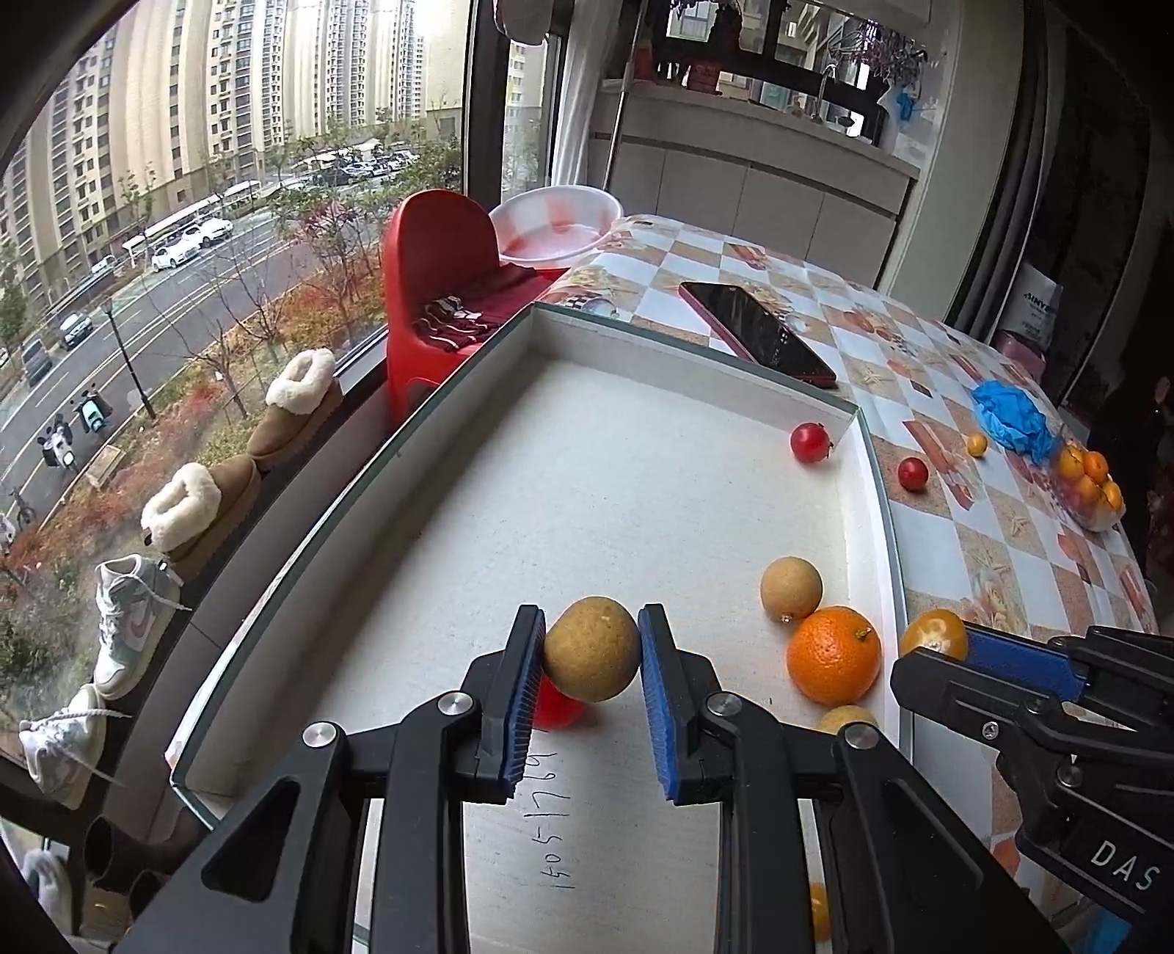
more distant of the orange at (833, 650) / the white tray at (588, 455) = white tray
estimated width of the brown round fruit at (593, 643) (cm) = 2.5
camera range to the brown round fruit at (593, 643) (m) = 0.102
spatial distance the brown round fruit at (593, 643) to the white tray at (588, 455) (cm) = 12.7
